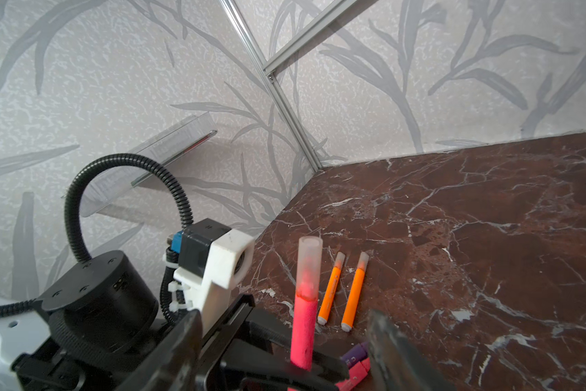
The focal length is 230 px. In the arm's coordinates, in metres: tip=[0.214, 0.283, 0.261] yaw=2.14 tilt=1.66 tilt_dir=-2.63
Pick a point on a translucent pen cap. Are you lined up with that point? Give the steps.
Translucent pen cap: at (309, 250)
Going straight down, the gripper lands: below the image
Gap right in the image ≈ 0.013 m
Gap up in the image ≈ 0.054 m
Image right, in the arm's axes = (cos(yaw), sin(yaw)) = (cos(2.14), sin(2.14)) = (-0.539, 0.842)
Image up, in the arm's axes = (-sin(yaw), cos(yaw)) = (-0.842, -0.539)
Move = gap right × image right + gap up × image up = 0.013 × (-0.539, 0.842) + 0.054 × (-0.842, -0.539) = (-0.052, -0.018) m
Target = tip + move = (0.214, 0.283) + (-0.052, -0.018) = (0.162, 0.265) m
Length of the move = √((-0.052)² + (-0.018)²) = 0.055 m
Lined up (within 0.02 m)? 0.055 ≥ 0.02, so no
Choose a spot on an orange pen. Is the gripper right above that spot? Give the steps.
Orange pen: at (355, 292)
Going straight down, the gripper lands: below the image
Gap right in the image ≈ -0.002 m
Gap up in the image ≈ 0.221 m
Image right, in the arm's axes = (cos(yaw), sin(yaw)) = (cos(2.14), sin(2.14)) = (-0.539, 0.842)
Image up, in the arm's axes = (-sin(yaw), cos(yaw)) = (-0.842, -0.539)
Move = gap right × image right + gap up × image up = -0.002 × (-0.539, 0.842) + 0.221 × (-0.842, -0.539) = (-0.185, -0.121) m
Target = tip + move = (0.214, 0.283) + (-0.185, -0.121) = (0.029, 0.162) m
Length of the move = √((-0.185)² + (-0.121)²) = 0.221 m
Lined up (within 0.02 m)? 0.221 ≥ 0.02, so no
